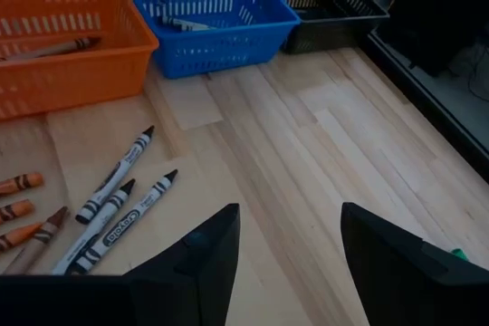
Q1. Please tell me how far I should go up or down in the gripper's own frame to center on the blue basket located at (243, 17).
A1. 9.8 cm up

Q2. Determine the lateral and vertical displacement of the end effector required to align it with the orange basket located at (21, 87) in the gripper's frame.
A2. 17.0 cm left, 3.6 cm up

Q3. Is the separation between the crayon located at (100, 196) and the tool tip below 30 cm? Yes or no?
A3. yes

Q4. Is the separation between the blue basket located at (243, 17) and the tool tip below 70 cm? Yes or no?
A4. yes

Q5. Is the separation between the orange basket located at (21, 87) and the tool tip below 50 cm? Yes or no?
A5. yes

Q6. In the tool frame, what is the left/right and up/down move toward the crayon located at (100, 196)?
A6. 12.1 cm left, 3.4 cm down

